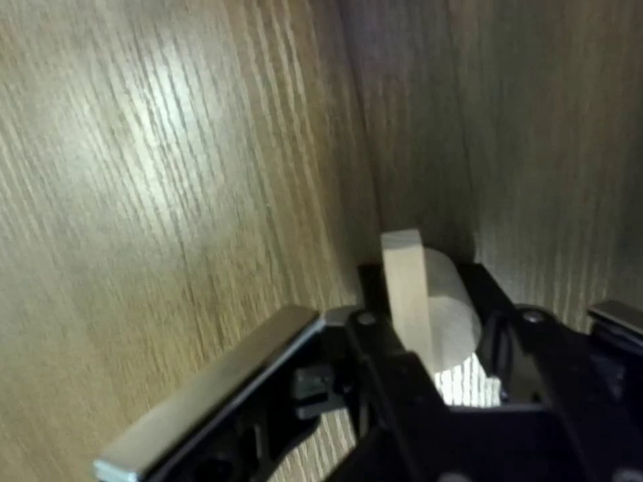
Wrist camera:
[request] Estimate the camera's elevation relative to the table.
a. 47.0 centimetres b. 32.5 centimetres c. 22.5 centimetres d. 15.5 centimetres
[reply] d.
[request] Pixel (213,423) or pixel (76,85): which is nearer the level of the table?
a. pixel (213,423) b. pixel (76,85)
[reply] b.
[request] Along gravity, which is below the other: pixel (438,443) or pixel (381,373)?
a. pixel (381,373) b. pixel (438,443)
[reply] a.
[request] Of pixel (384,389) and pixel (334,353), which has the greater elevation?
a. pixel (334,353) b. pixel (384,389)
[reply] b.
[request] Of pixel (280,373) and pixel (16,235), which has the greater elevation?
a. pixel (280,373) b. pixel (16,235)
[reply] a.
